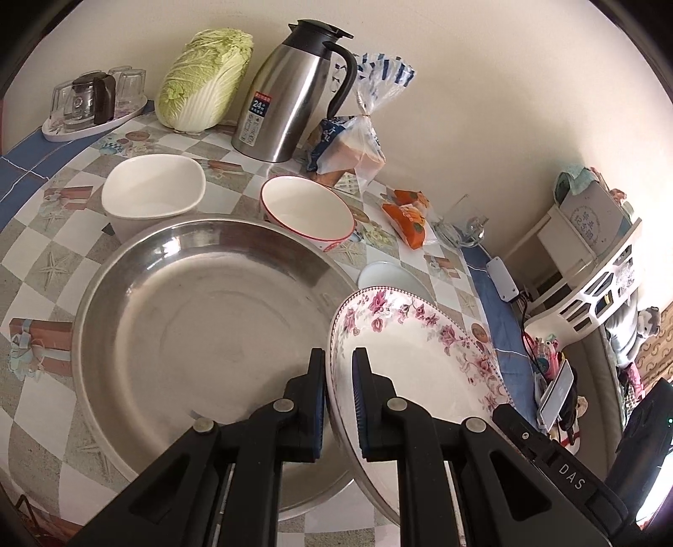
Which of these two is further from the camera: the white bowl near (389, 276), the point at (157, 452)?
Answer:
The white bowl near (389, 276)
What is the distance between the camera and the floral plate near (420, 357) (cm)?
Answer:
Approx. 18.3 cm
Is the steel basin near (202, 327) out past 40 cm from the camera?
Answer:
No
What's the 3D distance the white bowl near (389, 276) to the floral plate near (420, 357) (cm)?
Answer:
Approx. 12.7 cm
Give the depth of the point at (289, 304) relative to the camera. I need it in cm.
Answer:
Approx. 22.2 cm
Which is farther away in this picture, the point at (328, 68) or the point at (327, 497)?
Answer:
The point at (328, 68)
